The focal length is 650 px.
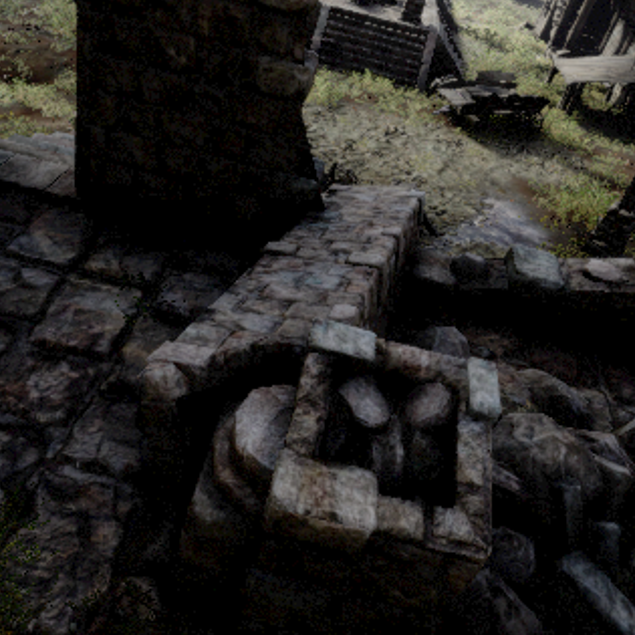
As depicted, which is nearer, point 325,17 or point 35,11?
point 35,11

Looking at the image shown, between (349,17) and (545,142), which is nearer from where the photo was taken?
(545,142)

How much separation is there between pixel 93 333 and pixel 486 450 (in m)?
4.52

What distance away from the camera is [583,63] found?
73.1 ft

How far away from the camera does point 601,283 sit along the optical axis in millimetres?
8460

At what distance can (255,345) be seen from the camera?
5.30 metres

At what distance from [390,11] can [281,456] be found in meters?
21.4

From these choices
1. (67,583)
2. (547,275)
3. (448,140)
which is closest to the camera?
(67,583)

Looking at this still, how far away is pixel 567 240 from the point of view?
48.6ft

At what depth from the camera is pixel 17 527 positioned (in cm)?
525

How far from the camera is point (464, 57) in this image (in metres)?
24.8

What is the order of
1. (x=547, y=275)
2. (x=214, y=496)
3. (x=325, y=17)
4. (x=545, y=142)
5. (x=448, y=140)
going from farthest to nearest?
(x=325, y=17) > (x=545, y=142) > (x=448, y=140) > (x=547, y=275) > (x=214, y=496)

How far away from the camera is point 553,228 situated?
15.1 m

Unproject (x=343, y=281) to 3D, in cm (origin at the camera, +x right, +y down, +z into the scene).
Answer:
(26, -39, 638)

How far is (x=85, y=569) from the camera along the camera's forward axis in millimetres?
5183

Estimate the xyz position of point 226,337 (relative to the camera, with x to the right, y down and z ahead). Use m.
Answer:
(-0.75, 0.13, 5.36)

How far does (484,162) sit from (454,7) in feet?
60.6

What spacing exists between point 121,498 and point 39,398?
1.38 m

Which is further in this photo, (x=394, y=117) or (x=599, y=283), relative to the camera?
(x=394, y=117)

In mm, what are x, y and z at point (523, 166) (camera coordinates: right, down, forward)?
(5731, -4293, 17611)

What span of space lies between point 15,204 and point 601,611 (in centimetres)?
800

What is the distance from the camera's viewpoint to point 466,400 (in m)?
4.49

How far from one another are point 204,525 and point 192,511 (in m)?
0.14
